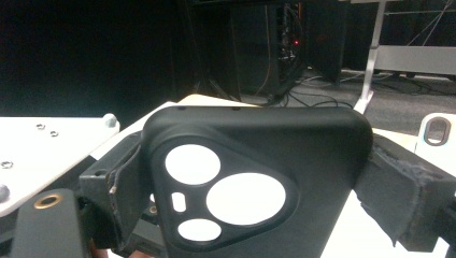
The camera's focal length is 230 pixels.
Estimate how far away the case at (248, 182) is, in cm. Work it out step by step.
Actual span ~ 7.3 cm
Edge pixels: (151, 182), (354, 182)
Span in the image = 354 - 151 = 203 px
Depth = focal length * actual span / span in the image = 230 * 7.3 / 203 = 8.3 cm
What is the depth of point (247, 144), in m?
0.075
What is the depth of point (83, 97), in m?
1.051
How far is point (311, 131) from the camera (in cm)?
7.4
